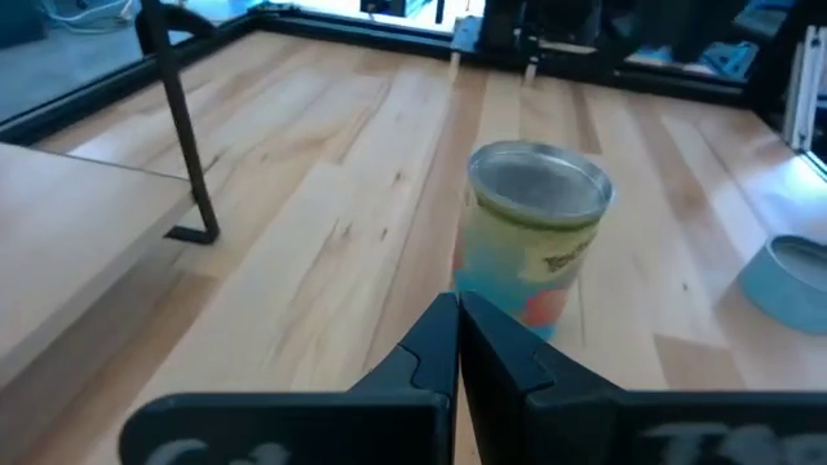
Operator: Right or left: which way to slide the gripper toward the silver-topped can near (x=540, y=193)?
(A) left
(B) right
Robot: B
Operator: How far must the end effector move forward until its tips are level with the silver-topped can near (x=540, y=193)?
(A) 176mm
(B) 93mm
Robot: B
